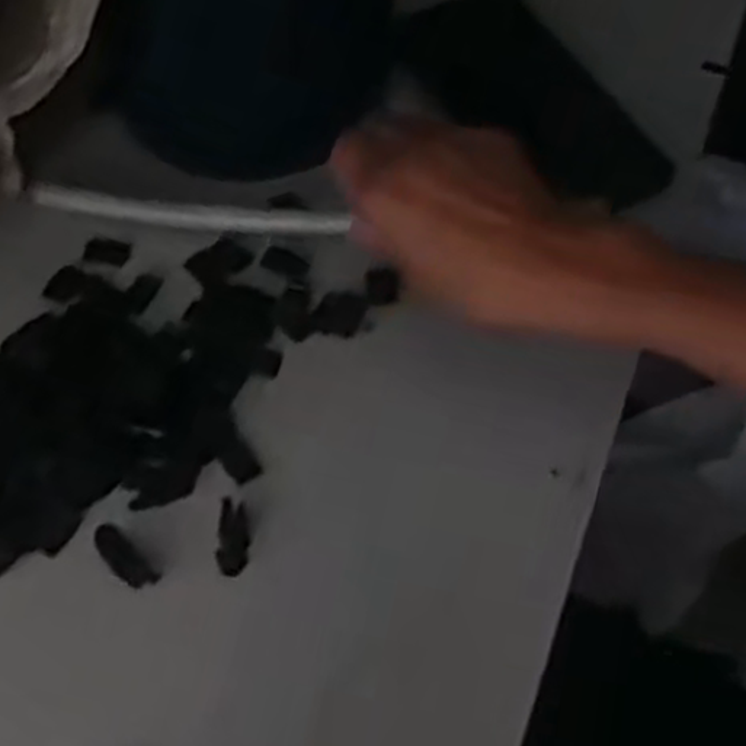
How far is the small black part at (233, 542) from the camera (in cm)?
42.4
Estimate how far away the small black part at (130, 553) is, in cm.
41.7
